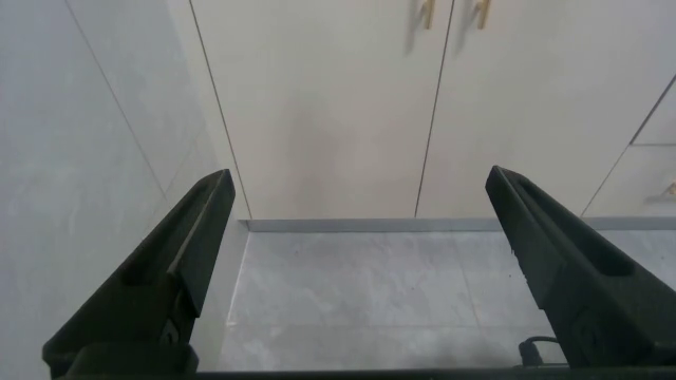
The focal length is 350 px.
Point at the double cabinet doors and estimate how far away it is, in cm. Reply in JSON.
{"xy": [424, 106], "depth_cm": 60.1}
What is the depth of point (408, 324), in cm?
75.9
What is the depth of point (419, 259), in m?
0.869
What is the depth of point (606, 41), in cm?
53.5
